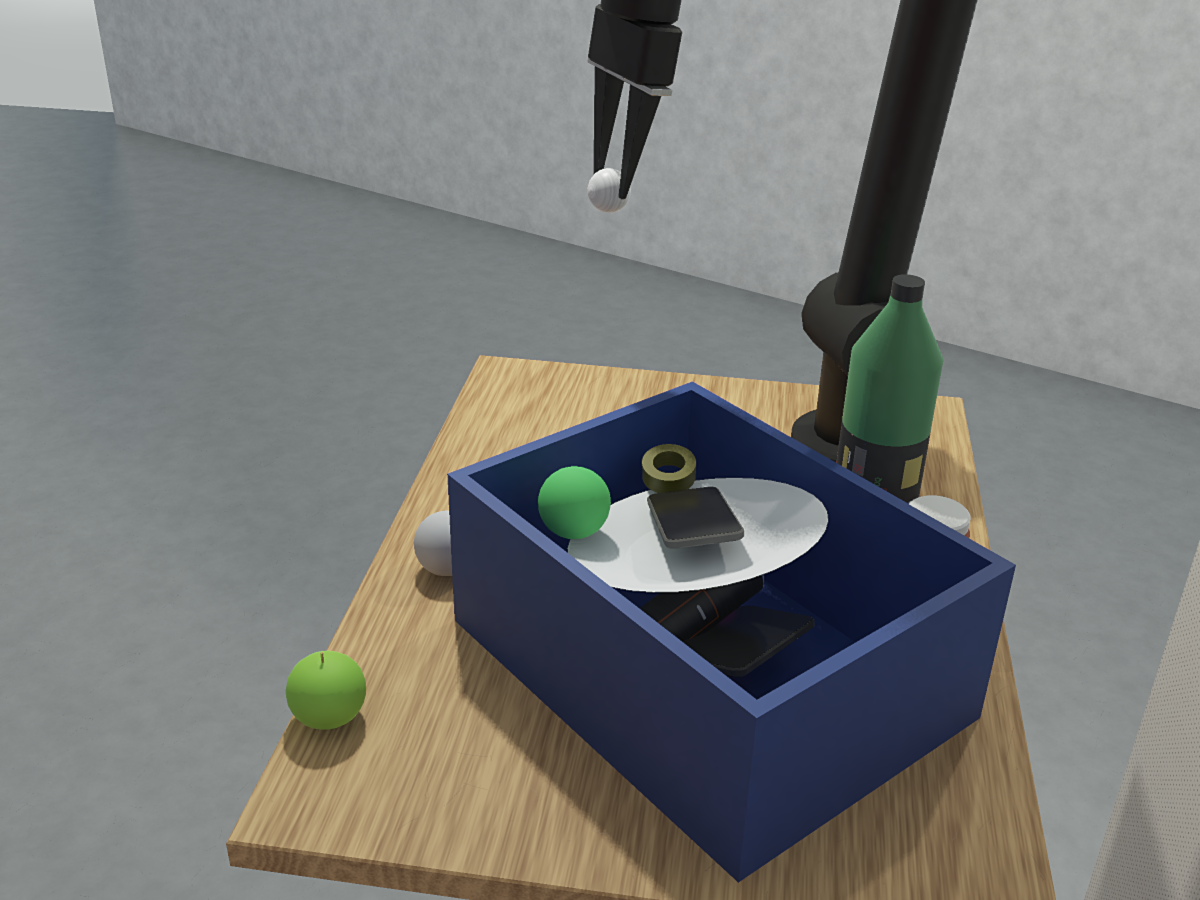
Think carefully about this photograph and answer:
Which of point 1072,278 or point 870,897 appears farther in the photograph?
point 1072,278

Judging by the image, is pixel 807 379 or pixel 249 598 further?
pixel 807 379

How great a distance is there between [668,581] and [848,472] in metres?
0.21

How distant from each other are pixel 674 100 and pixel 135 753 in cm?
261.3

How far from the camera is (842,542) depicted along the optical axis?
1.20 m

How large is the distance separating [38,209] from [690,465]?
416.6 centimetres

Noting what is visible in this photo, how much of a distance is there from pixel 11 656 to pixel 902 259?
6.679 ft

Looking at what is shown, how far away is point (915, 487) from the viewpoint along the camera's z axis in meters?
1.28

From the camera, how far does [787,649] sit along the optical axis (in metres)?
1.21

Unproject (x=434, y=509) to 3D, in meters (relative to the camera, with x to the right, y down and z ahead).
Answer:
(-0.183, 0.066, 1.412)

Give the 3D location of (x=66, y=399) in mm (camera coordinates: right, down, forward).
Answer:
(-1458, -138, 3482)

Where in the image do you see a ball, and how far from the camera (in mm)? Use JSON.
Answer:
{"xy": [574, 502], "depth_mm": 1137}

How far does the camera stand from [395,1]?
14.663 ft

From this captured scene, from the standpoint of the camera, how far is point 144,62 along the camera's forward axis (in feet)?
17.45

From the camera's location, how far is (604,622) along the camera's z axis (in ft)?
3.34

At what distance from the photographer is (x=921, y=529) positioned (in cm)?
110.9

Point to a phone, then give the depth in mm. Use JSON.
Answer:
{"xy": [694, 517], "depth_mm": 1149}

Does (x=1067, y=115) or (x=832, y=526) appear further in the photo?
(x=1067, y=115)

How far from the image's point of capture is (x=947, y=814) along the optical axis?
104.5cm
